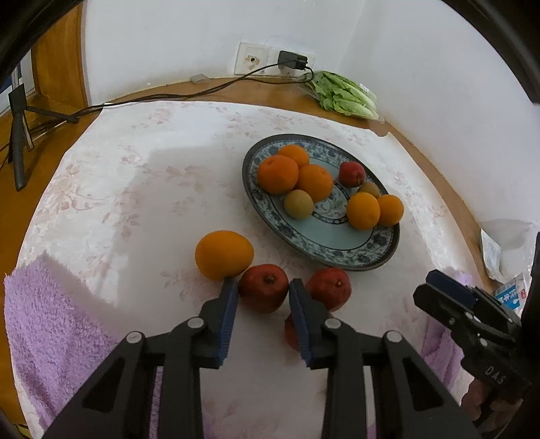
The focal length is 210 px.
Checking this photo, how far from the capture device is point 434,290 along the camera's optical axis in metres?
0.104

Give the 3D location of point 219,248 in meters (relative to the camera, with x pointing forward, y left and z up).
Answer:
(0.119, 0.025, -0.010)

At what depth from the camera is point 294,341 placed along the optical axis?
0.108 m

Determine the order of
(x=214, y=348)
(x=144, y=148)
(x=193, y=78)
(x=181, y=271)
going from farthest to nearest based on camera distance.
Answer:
(x=193, y=78) > (x=144, y=148) > (x=181, y=271) > (x=214, y=348)

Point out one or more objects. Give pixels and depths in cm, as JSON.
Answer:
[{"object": "plate", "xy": [367, 260], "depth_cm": 16.0}, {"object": "worktop", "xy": [134, 188], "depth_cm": 15.9}]

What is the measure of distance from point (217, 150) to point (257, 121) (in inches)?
3.93

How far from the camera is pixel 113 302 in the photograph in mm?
107

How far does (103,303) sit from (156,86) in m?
0.411

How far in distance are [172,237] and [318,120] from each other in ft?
1.036

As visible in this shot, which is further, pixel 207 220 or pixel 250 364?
pixel 207 220

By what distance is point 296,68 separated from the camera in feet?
1.282

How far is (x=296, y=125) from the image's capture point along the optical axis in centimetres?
29.0

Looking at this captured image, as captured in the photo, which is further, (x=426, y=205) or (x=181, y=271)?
(x=426, y=205)

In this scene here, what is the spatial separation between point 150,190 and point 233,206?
0.252ft

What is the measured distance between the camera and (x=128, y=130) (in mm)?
205

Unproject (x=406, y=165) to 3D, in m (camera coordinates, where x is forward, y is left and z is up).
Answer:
(0.324, -0.286, 0.128)

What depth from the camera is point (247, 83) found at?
0.377 meters

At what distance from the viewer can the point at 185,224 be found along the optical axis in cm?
15.3
